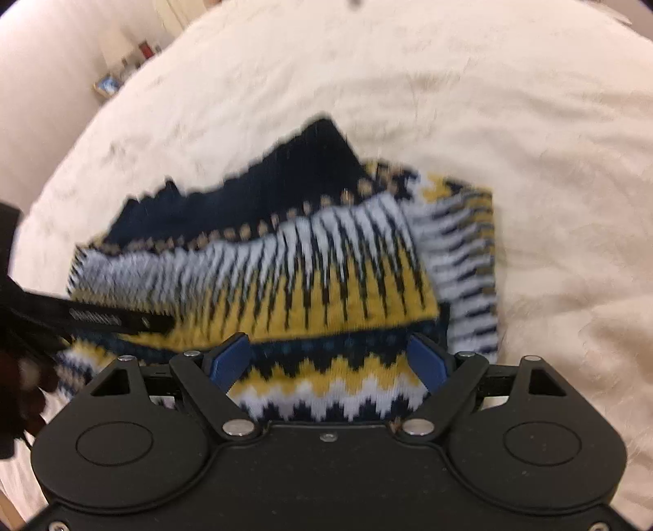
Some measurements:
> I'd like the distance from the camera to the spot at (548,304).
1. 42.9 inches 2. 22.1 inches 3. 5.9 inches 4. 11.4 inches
3
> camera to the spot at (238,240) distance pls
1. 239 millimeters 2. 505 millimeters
1
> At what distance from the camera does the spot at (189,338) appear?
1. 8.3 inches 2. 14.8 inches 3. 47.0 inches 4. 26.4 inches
1
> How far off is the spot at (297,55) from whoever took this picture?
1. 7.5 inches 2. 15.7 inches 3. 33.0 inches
2
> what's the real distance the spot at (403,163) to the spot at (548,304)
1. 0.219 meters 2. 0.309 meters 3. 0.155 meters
3
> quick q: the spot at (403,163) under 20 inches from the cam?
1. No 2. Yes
2
